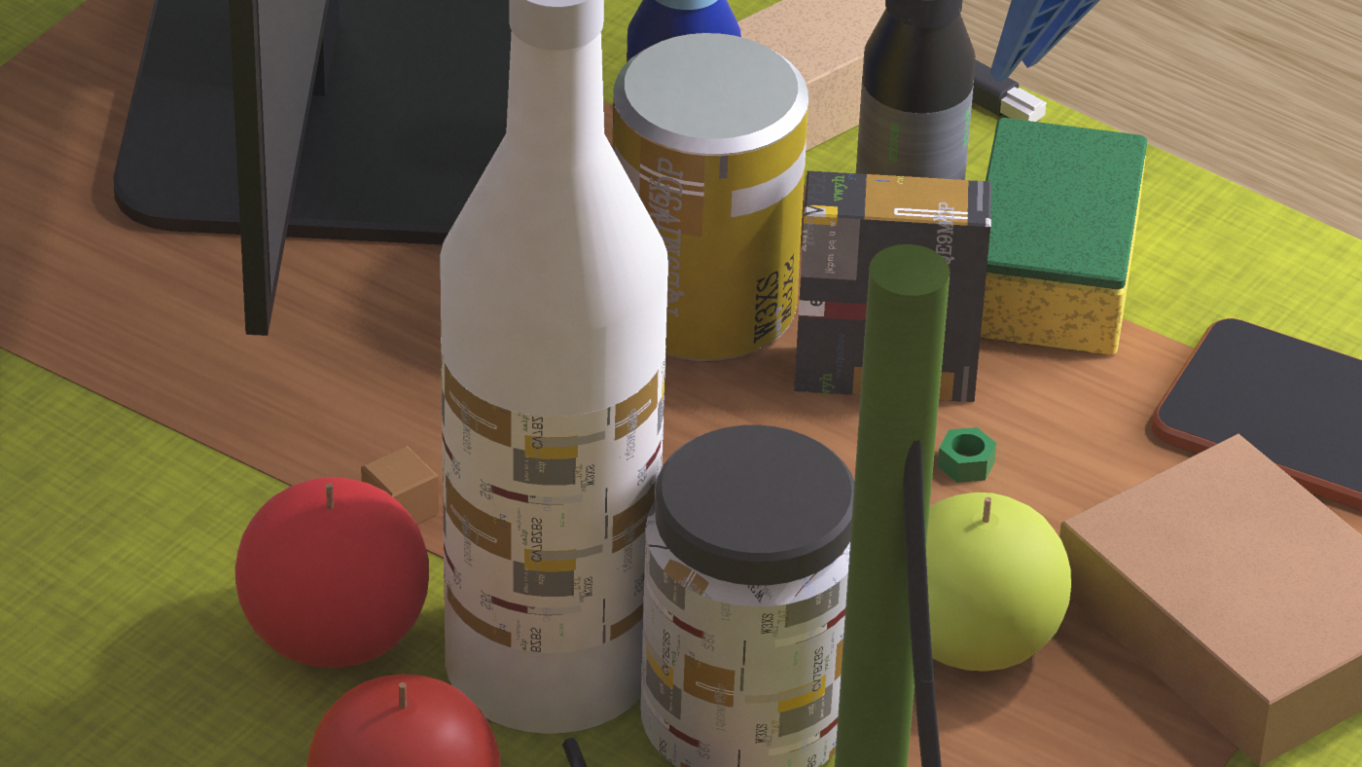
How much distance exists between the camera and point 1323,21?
2992 millimetres

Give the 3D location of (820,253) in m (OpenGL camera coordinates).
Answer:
(0.052, 0.049, -1.665)

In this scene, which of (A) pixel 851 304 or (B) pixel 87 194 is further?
(B) pixel 87 194

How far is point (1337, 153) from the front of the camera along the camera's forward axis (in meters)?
2.88

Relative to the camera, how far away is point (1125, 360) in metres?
1.73

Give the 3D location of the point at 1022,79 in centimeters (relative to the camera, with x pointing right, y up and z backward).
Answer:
(22.7, 20.1, -293.5)

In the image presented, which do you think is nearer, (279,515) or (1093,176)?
(279,515)

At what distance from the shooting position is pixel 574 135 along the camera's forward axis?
4.673 ft

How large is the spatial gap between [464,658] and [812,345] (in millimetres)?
213

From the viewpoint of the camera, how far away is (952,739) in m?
1.57

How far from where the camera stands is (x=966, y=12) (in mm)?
2990

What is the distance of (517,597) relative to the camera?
152.8 centimetres

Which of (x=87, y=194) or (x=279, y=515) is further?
(x=87, y=194)

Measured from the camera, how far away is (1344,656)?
1563mm

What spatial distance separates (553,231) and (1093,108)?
1514 millimetres

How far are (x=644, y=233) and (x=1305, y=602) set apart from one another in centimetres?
29.4

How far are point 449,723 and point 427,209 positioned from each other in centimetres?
33.7
